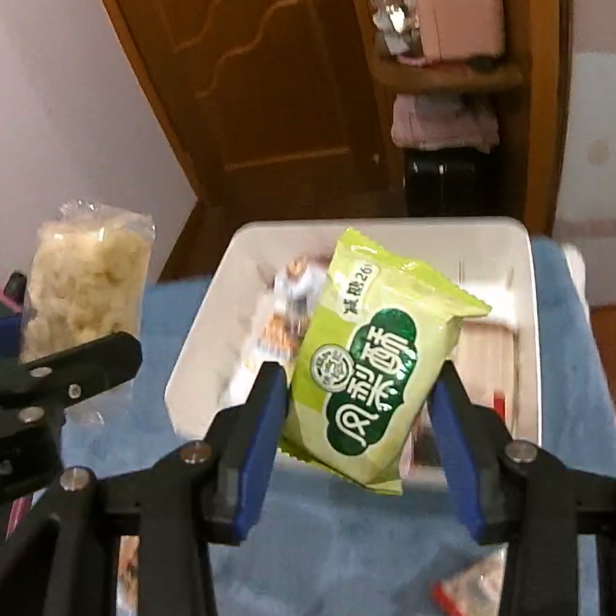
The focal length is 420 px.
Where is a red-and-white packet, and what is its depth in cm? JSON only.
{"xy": [468, 593], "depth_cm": 23.6}
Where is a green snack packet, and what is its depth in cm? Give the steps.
Position in the image: (375, 366)
Edge pixels: (304, 334), (431, 391)
Size in pixels = √((431 − 304)² + (391 − 334)²) = 139 px
True size ≈ 3.7 cm
Depth = focal length × true size / size in pixels = 420 × 3.7 / 139 = 11.2 cm
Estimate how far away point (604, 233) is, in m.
0.866
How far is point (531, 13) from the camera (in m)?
0.520
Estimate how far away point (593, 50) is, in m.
0.558
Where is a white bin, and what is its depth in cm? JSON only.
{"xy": [196, 359], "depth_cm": 37.1}
